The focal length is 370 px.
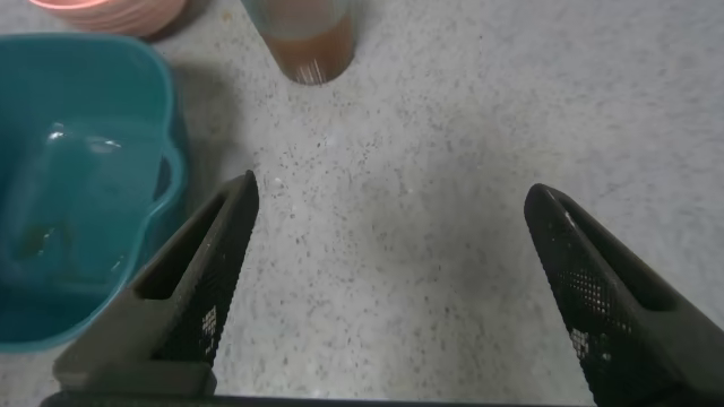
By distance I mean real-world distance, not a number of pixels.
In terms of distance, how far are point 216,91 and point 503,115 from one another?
0.25 meters

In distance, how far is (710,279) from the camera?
0.820 ft

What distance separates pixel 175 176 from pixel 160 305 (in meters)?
0.17

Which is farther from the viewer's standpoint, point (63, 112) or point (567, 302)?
point (63, 112)

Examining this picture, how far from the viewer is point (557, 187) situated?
10.95 inches

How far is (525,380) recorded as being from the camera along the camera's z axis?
242 millimetres

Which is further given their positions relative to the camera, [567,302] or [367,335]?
[367,335]

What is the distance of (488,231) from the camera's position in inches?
10.77

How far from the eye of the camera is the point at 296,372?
25.7 cm

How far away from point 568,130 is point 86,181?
406 millimetres

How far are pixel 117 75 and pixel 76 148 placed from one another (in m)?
0.09

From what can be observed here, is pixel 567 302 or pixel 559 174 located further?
pixel 559 174

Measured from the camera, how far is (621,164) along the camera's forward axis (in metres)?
0.28

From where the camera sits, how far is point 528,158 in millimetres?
287

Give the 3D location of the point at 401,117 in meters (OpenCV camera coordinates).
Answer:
(0.035, -0.076, 0.308)

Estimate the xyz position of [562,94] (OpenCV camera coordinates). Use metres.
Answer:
(0.167, -0.093, 0.300)

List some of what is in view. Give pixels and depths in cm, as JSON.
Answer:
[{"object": "cup", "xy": [301, 40], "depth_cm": 26.5}, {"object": "tray", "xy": [68, 192], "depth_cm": 31.4}]

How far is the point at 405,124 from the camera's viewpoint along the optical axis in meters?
0.30
